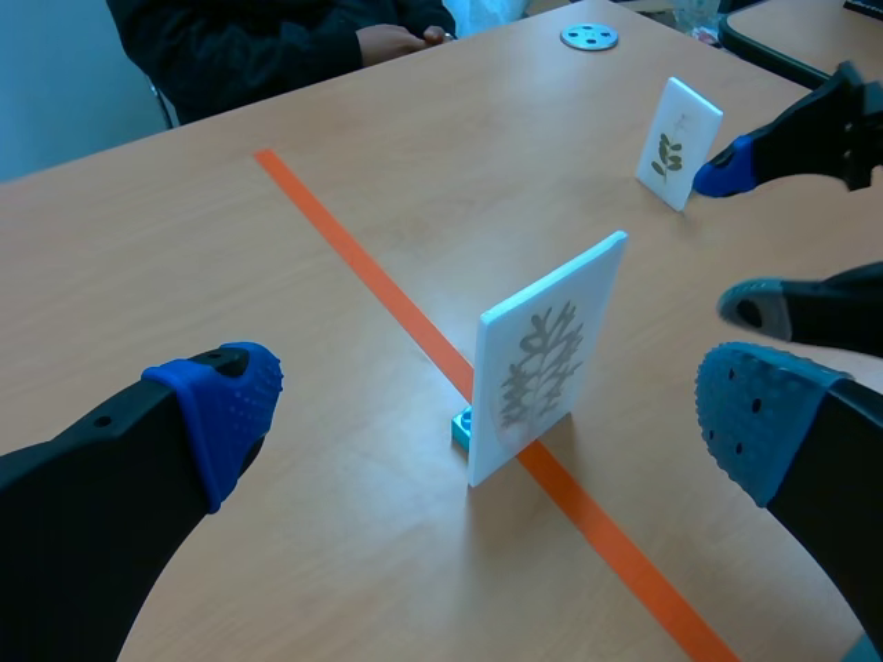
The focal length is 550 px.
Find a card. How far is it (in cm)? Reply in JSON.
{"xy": [685, 124], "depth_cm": 44.6}
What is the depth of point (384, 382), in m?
0.368
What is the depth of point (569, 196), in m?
0.476
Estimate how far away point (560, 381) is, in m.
0.308
